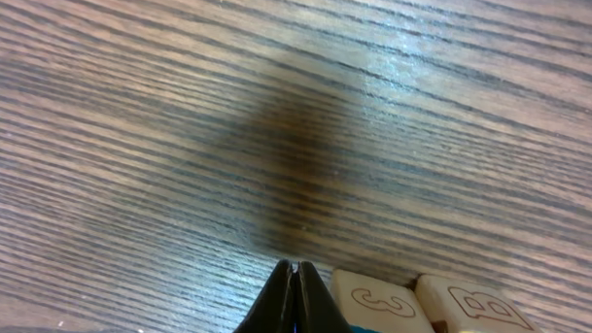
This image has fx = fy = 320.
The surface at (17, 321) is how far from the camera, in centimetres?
12.5 centimetres
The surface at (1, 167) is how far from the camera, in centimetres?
11.5 centimetres
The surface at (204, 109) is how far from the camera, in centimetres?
10.7 centimetres
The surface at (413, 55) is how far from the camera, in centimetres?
10.0 centimetres
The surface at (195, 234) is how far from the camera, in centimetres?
11.5 centimetres
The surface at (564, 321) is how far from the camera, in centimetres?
11.1 centimetres
